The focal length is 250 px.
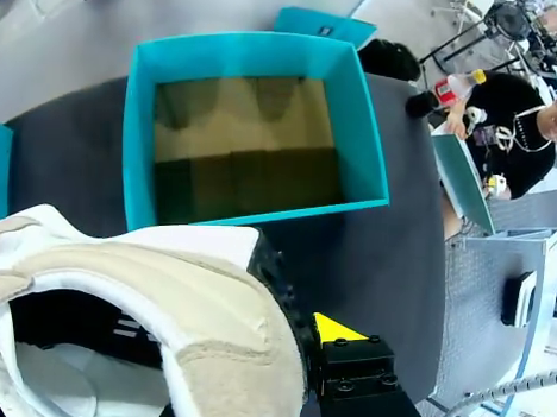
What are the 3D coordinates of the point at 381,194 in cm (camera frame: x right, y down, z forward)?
(16.0, -2.4, 36.9)

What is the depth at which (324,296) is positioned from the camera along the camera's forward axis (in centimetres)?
47.4

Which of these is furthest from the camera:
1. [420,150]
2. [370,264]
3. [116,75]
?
[116,75]

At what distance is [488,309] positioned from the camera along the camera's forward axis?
66.77 inches

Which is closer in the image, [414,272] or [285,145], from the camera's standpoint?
[285,145]

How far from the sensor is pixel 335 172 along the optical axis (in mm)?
489

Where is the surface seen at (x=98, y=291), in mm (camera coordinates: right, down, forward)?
(-53, 23, 56)

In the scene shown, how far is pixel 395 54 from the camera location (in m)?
1.070

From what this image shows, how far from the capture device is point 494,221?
169.4 centimetres

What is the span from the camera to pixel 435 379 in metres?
0.545

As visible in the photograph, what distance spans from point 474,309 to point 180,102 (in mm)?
2558

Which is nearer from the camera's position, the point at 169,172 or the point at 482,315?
the point at 169,172

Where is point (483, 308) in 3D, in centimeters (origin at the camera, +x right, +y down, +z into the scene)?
(198.1, 94.0, 167.0)

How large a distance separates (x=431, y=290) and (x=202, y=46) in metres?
0.745

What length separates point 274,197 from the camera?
1.495 ft

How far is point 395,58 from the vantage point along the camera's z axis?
3.514 ft

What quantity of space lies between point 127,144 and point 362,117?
0.364 m

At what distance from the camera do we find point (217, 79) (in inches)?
17.45

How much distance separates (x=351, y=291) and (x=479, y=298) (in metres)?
2.148

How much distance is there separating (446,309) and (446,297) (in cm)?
10.7

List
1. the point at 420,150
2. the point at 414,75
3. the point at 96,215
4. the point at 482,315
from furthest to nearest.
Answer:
the point at 482,315, the point at 414,75, the point at 420,150, the point at 96,215

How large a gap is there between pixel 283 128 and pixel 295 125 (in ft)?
0.086

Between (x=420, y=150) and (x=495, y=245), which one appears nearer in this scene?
(x=420, y=150)
